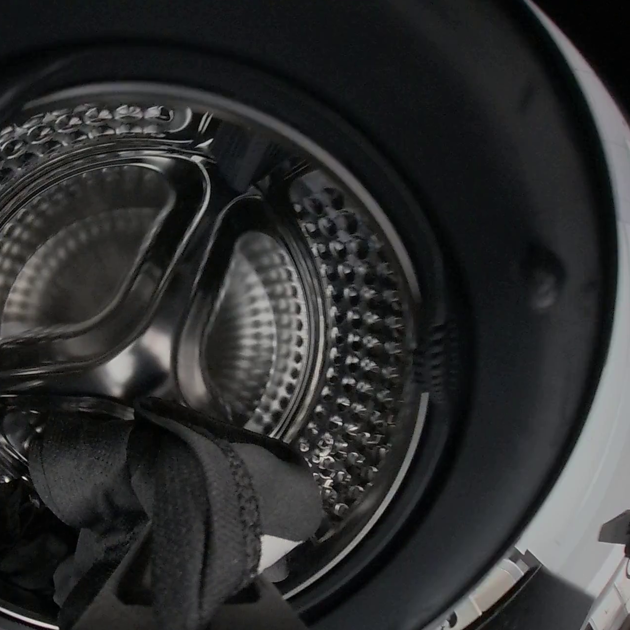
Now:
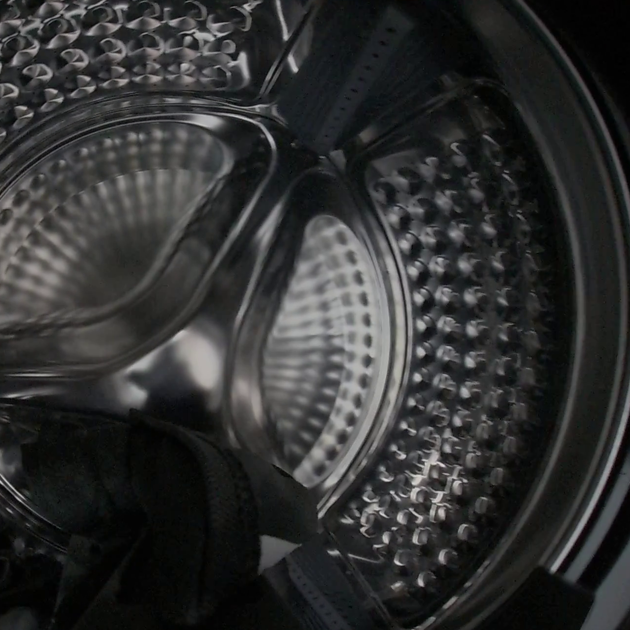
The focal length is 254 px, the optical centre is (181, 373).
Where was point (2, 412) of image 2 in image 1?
[13, 402]
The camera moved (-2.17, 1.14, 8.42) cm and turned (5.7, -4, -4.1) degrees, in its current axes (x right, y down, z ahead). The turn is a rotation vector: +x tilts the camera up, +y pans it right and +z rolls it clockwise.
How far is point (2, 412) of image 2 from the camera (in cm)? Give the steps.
Match in image 1: (13, 402)
Lens distortion: too large to triangulate
Estimated depth ≈ 21.6 cm
